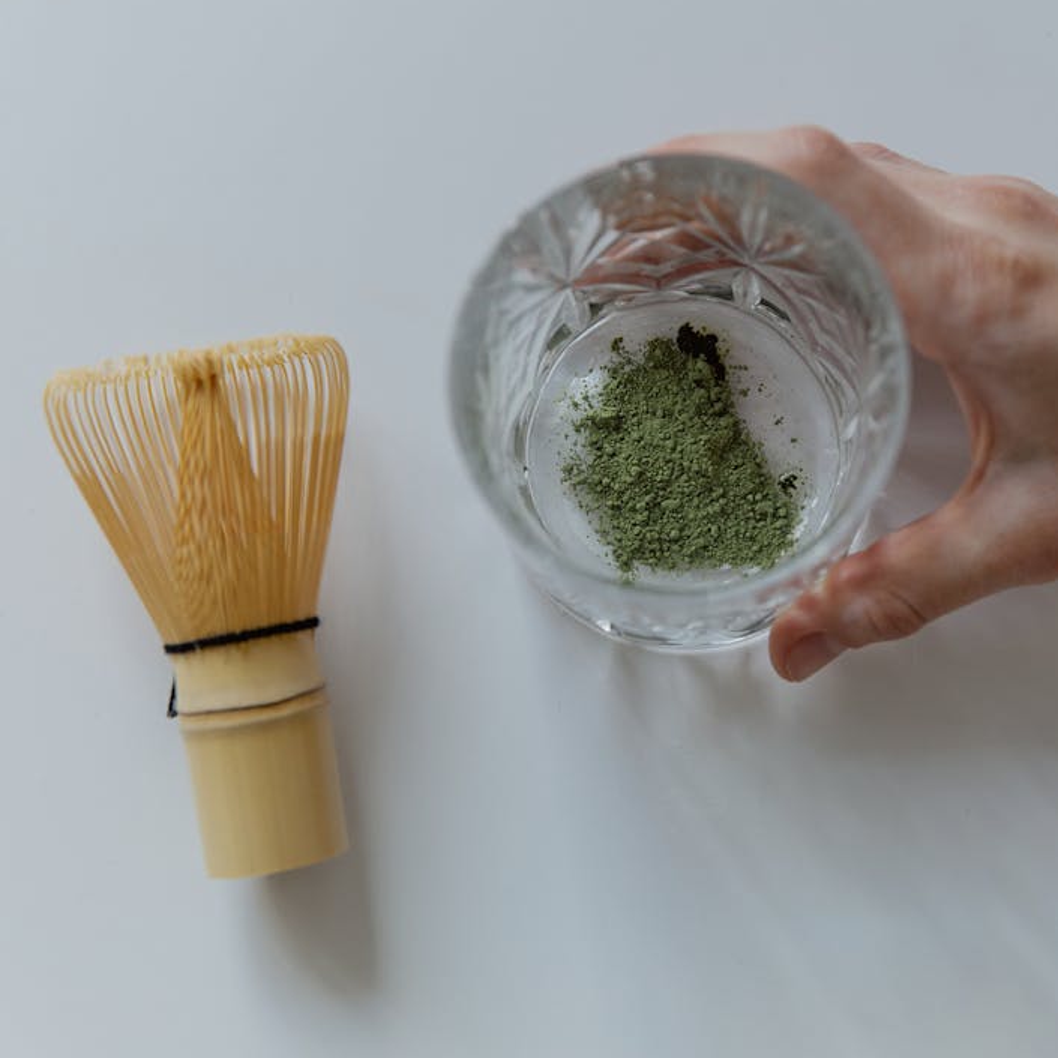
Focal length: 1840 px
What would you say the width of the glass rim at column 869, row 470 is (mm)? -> 81 mm
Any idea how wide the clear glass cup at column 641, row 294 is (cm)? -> 9.0 cm
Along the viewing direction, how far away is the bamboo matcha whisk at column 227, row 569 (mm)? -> 361 mm
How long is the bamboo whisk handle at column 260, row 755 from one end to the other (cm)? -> 4.6 cm
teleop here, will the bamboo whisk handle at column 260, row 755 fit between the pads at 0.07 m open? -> yes
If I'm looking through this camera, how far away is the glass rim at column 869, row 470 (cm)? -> 33.8 cm
